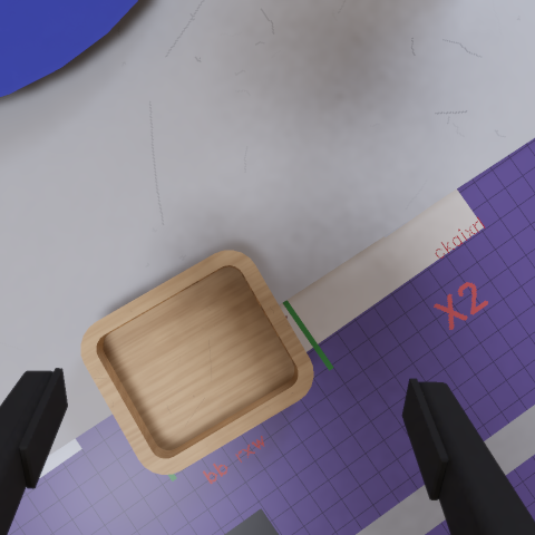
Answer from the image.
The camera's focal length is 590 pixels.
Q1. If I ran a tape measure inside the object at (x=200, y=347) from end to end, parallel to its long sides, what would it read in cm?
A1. 6 centimeters

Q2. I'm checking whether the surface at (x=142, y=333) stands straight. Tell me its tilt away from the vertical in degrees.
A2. 90°

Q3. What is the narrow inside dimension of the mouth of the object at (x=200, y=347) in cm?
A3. 5 centimeters

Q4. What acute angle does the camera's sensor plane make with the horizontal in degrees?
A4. 5°

